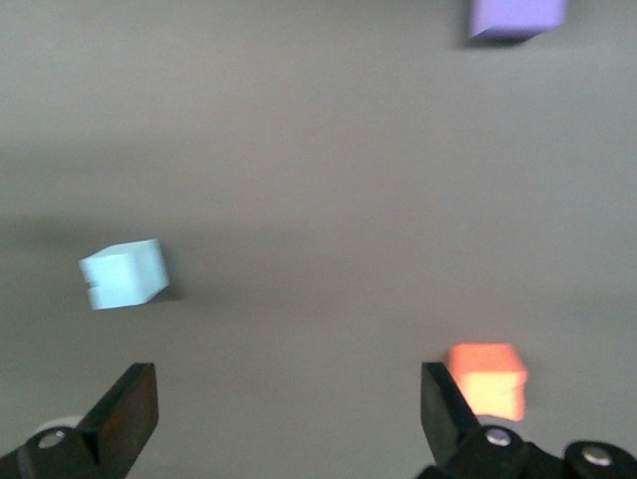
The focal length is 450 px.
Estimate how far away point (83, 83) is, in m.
0.527
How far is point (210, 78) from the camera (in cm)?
51.1
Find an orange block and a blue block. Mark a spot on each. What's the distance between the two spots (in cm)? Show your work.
Orange block: at (489, 372), depth ≈ 50.5 cm
Blue block: at (124, 275), depth ≈ 51.3 cm
Difference across the image ≈ 42.7 cm
Depth difference = 51.3 - 50.5 = 0.8 cm
Straight-line distance = √(difference across the image² + depth difference²) = √(42.7² + 0.8²) = 42.7 cm
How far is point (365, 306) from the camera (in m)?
0.556
